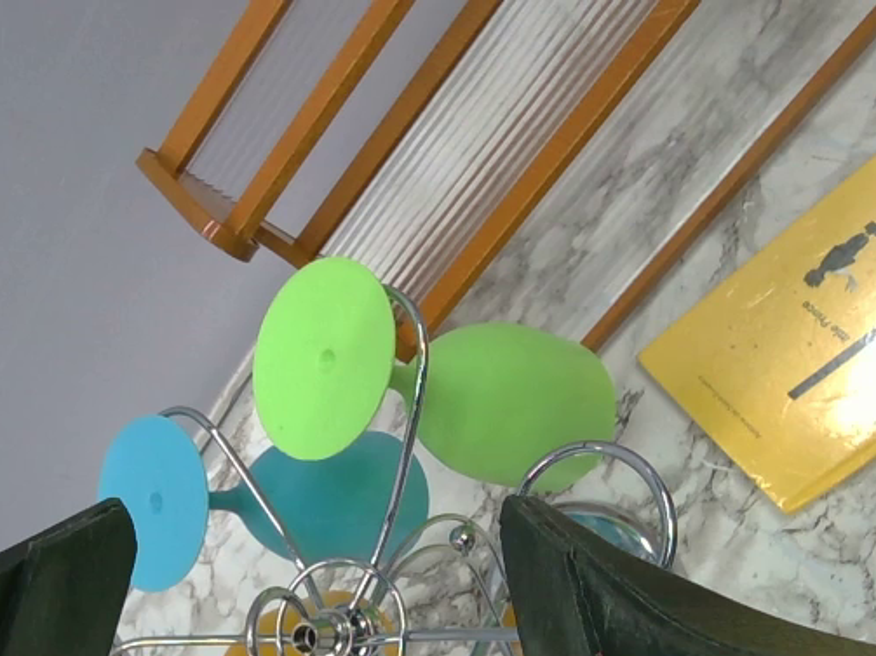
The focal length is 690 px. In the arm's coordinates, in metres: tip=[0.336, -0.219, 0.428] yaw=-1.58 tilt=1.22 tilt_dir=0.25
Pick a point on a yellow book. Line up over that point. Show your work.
Yellow book: at (782, 364)
Spot straight below the gripper: (666, 577)
Error right in the picture ≈ 0.092 m
Error up in the picture ≈ 0.134 m
Picture right, in the arm's axes = (cos(yaw), sin(yaw)) = (cos(-1.58), sin(-1.58)) = (-0.009, -1.000)
Picture up, in the arm's axes = (-sin(yaw), cos(yaw)) = (1.000, -0.009)
Move = error right * picture right + error up * picture up = 0.092 * (-0.009, -1.000) + 0.134 * (1.000, -0.009) = (0.133, -0.093) m
Goal = tip + move = (0.336, -0.219) + (0.133, -0.093) = (0.469, -0.312) m
Length of the move = sqrt(0.133^2 + (-0.093)^2) = 0.162 m
Lined up before the move (within 0.02 m)? 0.162 >= 0.02, so no
